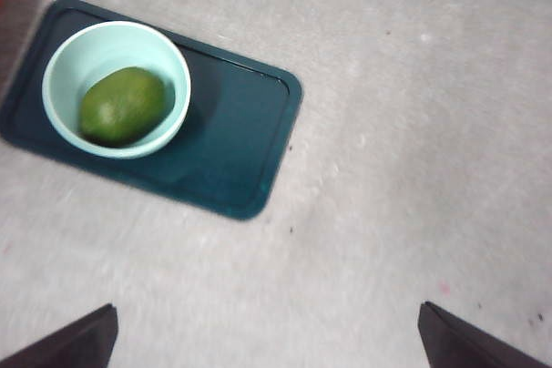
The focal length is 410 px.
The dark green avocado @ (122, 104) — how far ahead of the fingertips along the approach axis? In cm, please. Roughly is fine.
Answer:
Roughly 26cm ahead of the tips.
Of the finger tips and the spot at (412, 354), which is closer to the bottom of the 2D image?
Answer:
The spot at (412, 354) is nearer the bottom of the 2D image than the finger tips.
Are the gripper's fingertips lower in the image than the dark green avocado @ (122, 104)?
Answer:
Yes.
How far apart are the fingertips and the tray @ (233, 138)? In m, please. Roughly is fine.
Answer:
It measures 0.31m.
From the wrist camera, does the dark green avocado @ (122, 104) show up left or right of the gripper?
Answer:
Should be left.
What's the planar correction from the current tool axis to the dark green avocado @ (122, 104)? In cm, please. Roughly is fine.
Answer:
It's 12cm left and 4cm up.
